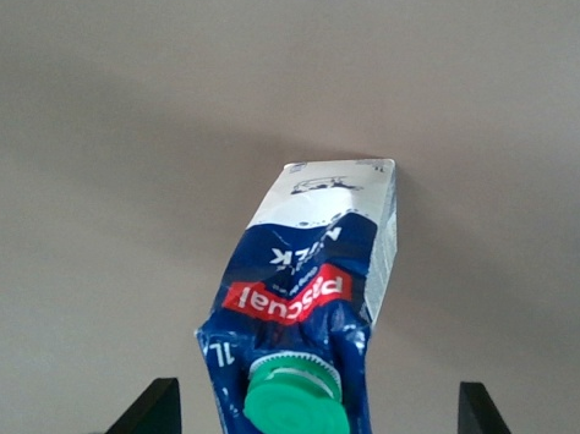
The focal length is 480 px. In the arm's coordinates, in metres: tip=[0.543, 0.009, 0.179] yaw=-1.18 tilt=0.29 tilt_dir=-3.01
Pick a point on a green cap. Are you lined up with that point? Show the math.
Green cap: at (294, 407)
Spot straight below the gripper: (324, 392)
Gap right in the image ~ -0.007 m
Gap up in the image ~ 0.008 m (measured parallel to the ground, though from here the point appears below the landing spot)
Image right, in the arm's axes = (cos(yaw), sin(yaw)) = (cos(-1.18), sin(-1.18)) = (0.381, -0.925)
Image up, in the arm's axes = (-sin(yaw), cos(yaw)) = (0.925, 0.381)
Move = gap right * image right + gap up * image up = -0.007 * (0.381, -0.925) + 0.008 * (0.925, 0.381) = (0.005, 0.010) m
Target = tip + move = (0.543, 0.009) + (0.005, 0.010) = (0.548, 0.019) m
Length of the move = sqrt(0.005**2 + 0.010**2) = 0.011 m
Lined up (within 0.02 m)? 0.011 < 0.02, so yes
